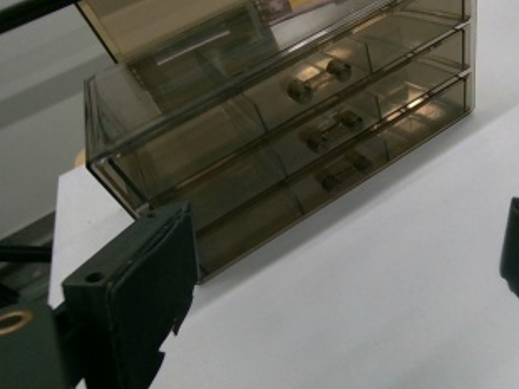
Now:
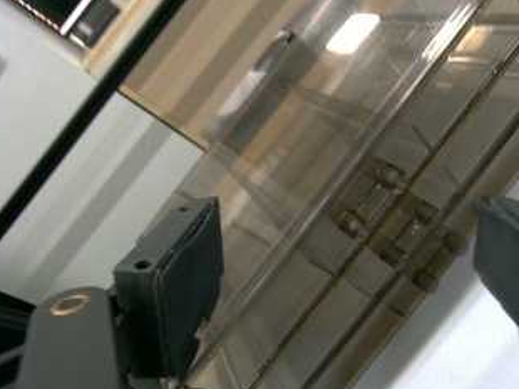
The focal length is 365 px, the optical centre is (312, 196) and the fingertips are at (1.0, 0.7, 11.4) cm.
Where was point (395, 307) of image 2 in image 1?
[300, 204]
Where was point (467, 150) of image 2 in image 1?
[395, 94]
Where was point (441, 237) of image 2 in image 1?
[352, 159]
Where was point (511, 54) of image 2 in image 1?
[443, 38]
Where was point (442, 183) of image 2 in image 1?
[371, 109]
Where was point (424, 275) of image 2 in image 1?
[332, 180]
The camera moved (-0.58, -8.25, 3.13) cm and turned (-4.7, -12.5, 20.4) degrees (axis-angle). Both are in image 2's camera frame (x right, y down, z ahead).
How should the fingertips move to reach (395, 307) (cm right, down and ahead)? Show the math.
Match in image 1: (300, 204)
Lens distortion: small
Corrected for the turn = (300, 204) rotated by (4.7, 12.5, -20.4) degrees = (377, 164)
Parallax in y = 164 − 307 = -143 px
Pixels from centre = 164 − 196 = -32 px
Depth = (focal length × move down − pixels from centre × move ahead) ÷ parallax = (365 × (-8.25) − (-32) × 3.13) ÷ (-143) = (-3011.25 − (-100.16)) ÷ (-143) = -2911.09 ÷ (-143) = 20.4 cm
Right of the camera = (x − centre x) × depth ÷ focal length = (395 − 312) × 20.4 ÷ 365 = 4.6 cm
Down from the camera = (y − centre y) × depth ÷ focal length = (307 − 196) × 20.4 ÷ 365 = 6.2 cm
Offset = (right, down, depth) − fingertips = (4.6, 6.2, 20.4) − (1.0, 0.7, 11.4) = (3.6, 5.5, 9.0) cm
Between the fingers? no
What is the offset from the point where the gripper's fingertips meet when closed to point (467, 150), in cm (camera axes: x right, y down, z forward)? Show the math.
Match in image 1: (395, 94)
Lens distortion: small
Corrected for the turn = (395, 94) rotated by (4.7, 12.5, -20.4) degrees = (435, 13)
Parallax in y = 13 − 150 = -137 px
Pixels from centre = 13 − 196 = -183 px
Depth = (focal length × move down − pixels from centre × move ahead) ÷ parallax = (365 × (-8.25) − (-183) × 3.13) ÷ (-137) = (-3011.25 − (-572.79)) ÷ (-137) = -2438.46 ÷ (-137) = 17.8 cm
Right of the camera = (x − centre x) × depth ÷ focal length = (467 − 312) × 17.8 ÷ 365 = 7.6 cm
Down from the camera = (y − centre y) × depth ÷ focal length = (150 − 196) × 17.8 ÷ 365 = -2.2 cm
Offset = (right, down, depth) − fingertips = (7.6, -2.2, 17.8) − (1.0, 0.7, 11.4) = (6.6, -2.9, 6.4) cm
Between the fingers? no
